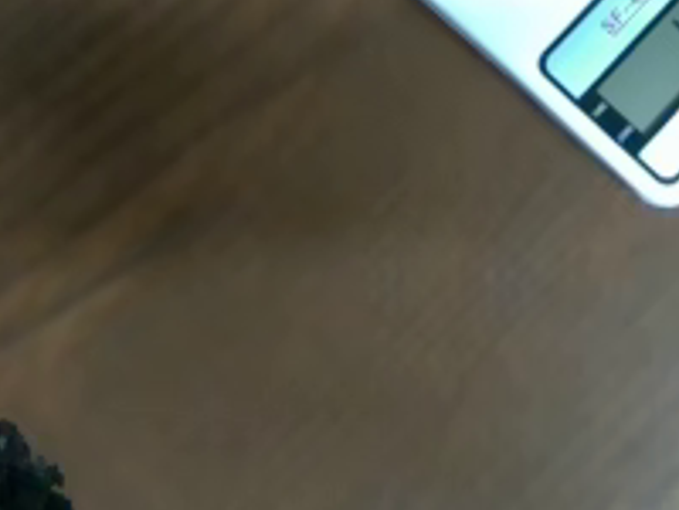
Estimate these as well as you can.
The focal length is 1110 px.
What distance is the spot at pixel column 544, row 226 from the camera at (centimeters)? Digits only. 34.0
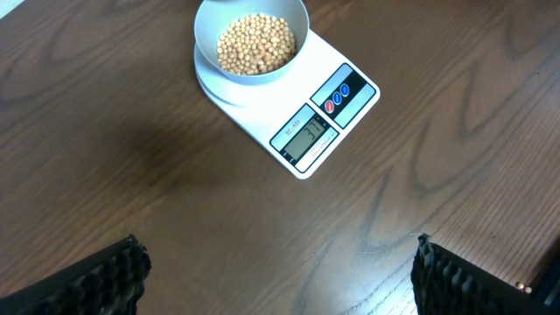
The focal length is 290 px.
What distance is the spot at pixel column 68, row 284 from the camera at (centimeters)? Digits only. 6.4
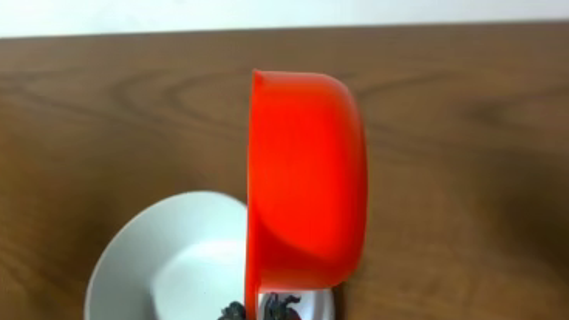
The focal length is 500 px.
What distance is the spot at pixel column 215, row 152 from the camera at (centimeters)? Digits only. 46.7
